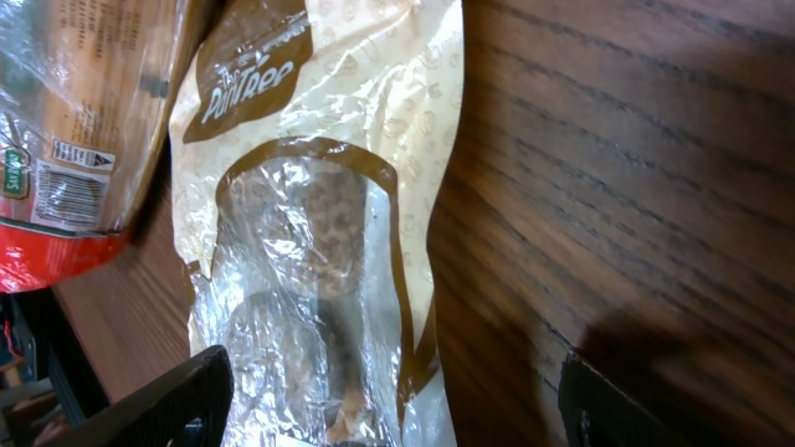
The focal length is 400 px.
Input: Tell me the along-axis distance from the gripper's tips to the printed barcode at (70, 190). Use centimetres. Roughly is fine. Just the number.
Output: 11
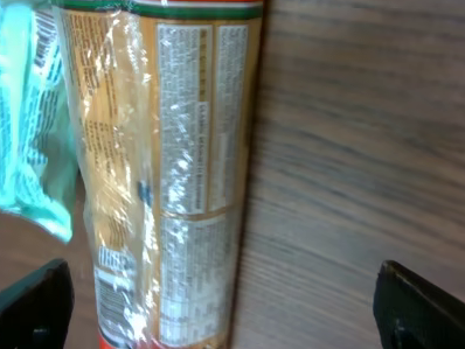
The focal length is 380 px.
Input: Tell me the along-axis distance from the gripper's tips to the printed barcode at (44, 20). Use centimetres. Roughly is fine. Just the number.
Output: 9
